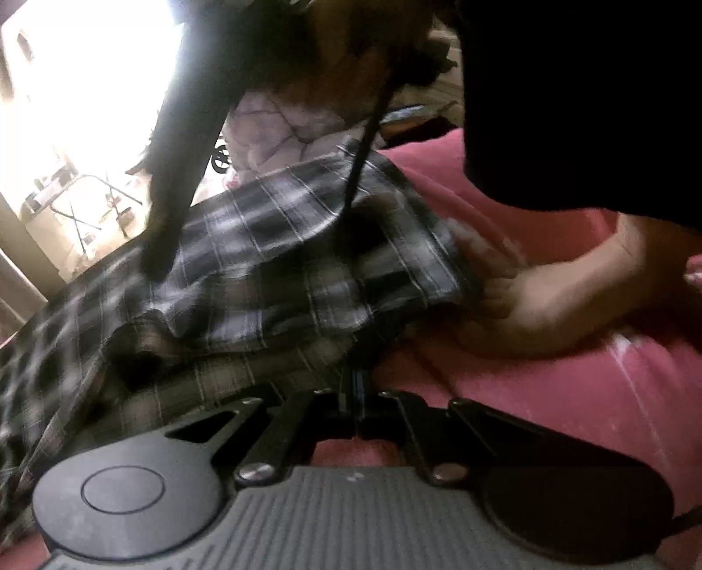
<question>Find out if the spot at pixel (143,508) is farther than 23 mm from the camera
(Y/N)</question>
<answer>Y.</answer>
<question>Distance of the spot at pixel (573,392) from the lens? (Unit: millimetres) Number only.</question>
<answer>149</answer>
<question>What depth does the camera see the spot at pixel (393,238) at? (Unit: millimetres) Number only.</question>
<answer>226</answer>
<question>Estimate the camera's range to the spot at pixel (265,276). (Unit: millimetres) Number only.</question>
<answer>220</answer>
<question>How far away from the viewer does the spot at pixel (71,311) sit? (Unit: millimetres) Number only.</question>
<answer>276</answer>
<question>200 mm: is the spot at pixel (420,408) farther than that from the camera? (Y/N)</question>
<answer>N.</answer>
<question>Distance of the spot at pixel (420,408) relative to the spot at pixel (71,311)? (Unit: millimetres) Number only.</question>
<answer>388</answer>
